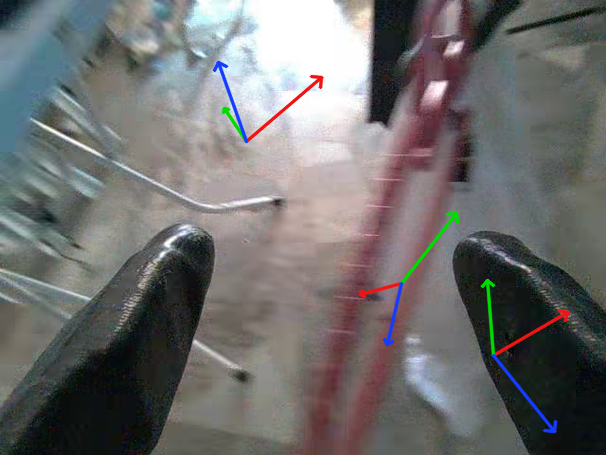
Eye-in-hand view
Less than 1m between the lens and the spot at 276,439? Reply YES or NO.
YES.

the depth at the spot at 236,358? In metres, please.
0.922m.

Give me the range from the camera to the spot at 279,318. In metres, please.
0.932m.

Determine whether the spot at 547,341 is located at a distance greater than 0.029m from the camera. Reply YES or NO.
YES.

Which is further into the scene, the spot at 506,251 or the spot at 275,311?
The spot at 275,311.

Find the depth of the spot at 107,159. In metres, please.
0.913m.

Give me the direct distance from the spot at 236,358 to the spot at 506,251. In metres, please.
0.924m.

